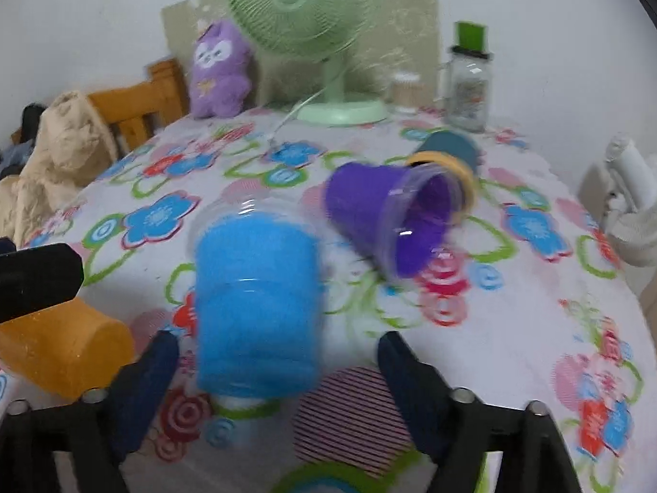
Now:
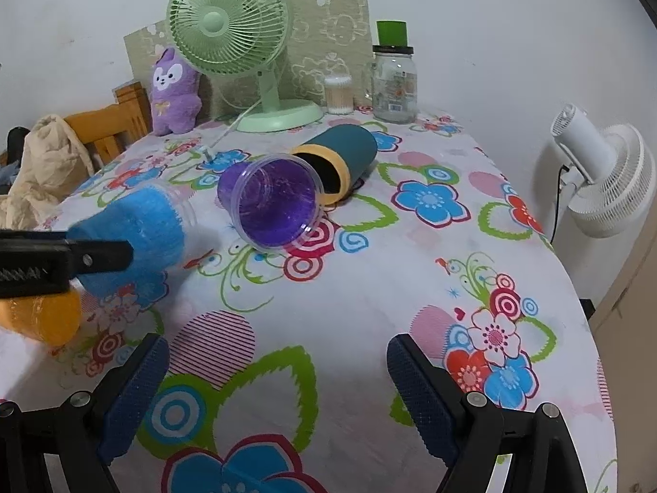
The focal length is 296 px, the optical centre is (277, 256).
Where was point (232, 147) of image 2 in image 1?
[299, 138]
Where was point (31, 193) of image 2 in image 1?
[46, 175]
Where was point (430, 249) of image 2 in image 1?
[553, 288]
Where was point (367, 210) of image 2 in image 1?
[486, 237]
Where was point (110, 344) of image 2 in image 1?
[190, 412]
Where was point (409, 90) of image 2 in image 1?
[485, 98]
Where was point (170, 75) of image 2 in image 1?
[217, 52]
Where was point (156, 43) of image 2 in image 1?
[198, 17]
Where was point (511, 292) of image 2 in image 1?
[614, 336]
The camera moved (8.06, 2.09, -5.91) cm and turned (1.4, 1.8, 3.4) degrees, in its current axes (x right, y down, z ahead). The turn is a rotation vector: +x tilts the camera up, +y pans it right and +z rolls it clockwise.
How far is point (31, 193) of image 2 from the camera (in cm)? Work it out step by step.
In image 1: (46, 175)
Lens distortion: too large to triangulate
Depth ≈ 62.7 cm
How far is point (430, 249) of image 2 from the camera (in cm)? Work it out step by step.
In image 1: (553, 288)
Lens distortion: too large to triangulate
Depth ≈ 21.2 cm
